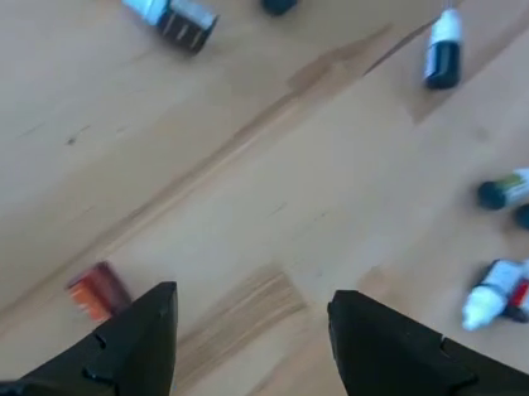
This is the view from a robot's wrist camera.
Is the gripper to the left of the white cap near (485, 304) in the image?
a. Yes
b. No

a.

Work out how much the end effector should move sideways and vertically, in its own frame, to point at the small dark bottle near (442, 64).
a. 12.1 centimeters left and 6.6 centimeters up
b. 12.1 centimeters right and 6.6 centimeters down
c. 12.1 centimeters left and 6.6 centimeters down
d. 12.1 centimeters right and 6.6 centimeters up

d.

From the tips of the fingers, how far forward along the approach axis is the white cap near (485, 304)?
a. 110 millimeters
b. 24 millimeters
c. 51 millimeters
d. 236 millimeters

a.

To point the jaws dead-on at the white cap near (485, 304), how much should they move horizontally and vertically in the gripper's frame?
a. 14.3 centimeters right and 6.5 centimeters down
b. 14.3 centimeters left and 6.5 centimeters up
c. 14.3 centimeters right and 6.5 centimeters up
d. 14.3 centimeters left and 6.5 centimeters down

a.

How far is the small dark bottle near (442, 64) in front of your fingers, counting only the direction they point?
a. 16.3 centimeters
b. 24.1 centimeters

a.

